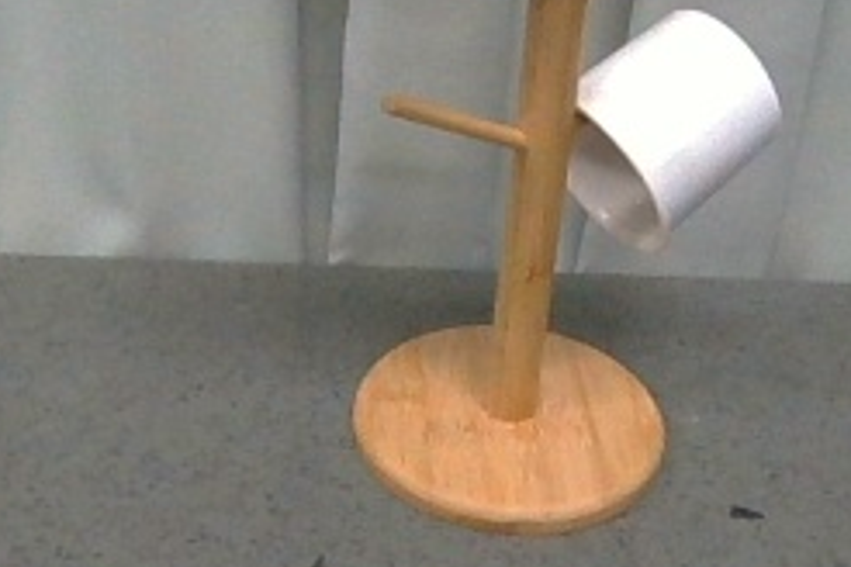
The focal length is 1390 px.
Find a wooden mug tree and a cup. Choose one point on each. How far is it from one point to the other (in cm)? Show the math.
Wooden mug tree: at (506, 426), depth ≈ 57.6 cm
Cup: at (683, 101), depth ≈ 50.6 cm
Offset in the image plane ≈ 13.6 cm
Depth offset = 57.6 - 50.6 = 7.0 cm
Distance = √(offset in the image plane² + depth offset²) = √(13.6² + 7.0²) = 15.3 cm
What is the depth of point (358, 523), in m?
0.537
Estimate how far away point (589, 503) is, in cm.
54.1
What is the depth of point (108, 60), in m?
0.646
